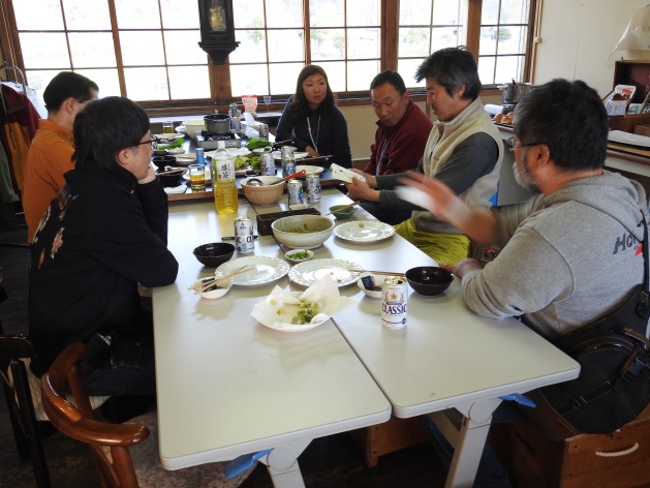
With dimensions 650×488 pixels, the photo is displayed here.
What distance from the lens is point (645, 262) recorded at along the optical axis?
1266 millimetres

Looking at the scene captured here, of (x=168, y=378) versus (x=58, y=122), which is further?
(x=58, y=122)

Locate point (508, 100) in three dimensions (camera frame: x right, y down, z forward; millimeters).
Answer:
(1678, -1306, 4670)

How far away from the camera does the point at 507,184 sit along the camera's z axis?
4.39 m

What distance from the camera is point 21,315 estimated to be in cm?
283

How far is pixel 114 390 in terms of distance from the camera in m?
1.46

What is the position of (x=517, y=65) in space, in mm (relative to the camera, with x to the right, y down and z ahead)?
(2246, -2083, 5982)

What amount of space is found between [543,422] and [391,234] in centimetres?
82

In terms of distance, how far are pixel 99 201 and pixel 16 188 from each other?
313 centimetres

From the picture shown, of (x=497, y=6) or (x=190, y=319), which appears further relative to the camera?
(x=497, y=6)

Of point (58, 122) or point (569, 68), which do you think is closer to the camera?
point (58, 122)

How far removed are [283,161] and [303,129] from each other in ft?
3.26

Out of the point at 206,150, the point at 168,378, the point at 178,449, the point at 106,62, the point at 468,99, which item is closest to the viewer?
the point at 178,449

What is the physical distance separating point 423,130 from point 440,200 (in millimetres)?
1243

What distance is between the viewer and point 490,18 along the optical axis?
566 centimetres

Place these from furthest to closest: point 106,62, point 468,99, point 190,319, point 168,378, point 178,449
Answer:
point 106,62 → point 468,99 → point 190,319 → point 168,378 → point 178,449

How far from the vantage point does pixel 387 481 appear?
1724 mm

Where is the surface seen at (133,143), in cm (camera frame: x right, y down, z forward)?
(-58, -31, 156)

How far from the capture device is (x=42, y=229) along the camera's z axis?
1519mm

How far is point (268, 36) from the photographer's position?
5255 mm

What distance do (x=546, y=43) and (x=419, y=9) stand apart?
4.78 ft

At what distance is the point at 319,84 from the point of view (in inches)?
137

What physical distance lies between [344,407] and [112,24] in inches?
195
